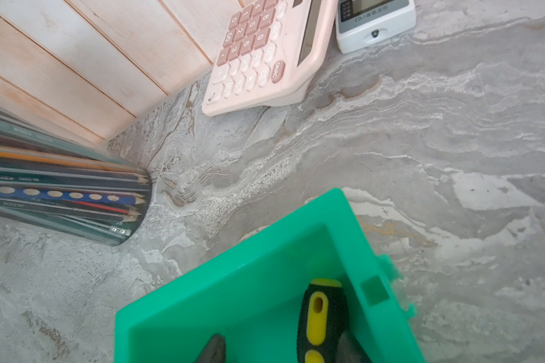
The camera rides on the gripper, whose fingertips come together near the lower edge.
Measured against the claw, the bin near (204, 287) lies left.
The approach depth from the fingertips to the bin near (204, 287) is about 2.8 centimeters.
